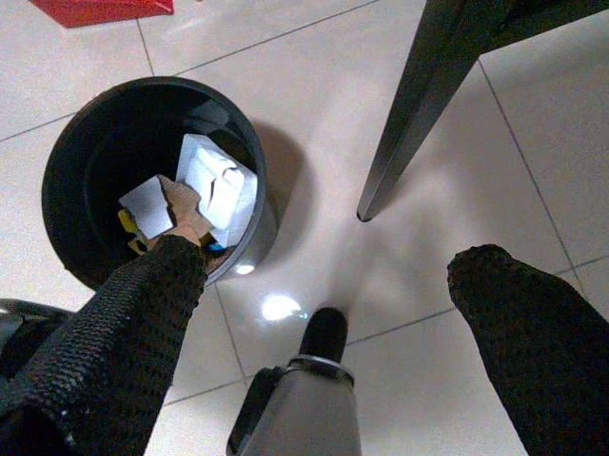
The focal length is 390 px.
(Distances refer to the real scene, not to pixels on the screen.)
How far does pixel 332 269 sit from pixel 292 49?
0.39 metres

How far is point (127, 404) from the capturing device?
0.205ft

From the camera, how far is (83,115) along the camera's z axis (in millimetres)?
439

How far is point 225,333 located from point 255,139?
1.160 feet

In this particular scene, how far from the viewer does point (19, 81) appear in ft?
2.36

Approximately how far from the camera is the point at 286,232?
65.2 cm

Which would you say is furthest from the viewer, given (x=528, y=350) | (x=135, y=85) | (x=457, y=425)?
(x=457, y=425)

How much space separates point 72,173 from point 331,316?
40.1 centimetres

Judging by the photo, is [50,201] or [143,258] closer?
[143,258]

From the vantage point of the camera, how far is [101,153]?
1.625 feet

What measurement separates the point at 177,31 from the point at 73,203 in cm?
42.5

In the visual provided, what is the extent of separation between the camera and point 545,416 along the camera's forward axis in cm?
6.7

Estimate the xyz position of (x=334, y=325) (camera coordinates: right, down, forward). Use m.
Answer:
(0.044, 0.148, 0.577)

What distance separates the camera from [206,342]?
2.099ft

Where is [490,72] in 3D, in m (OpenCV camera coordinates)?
(0.310, -0.259, 0.639)

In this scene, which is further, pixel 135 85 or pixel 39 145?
pixel 39 145

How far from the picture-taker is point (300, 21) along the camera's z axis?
2.241 ft

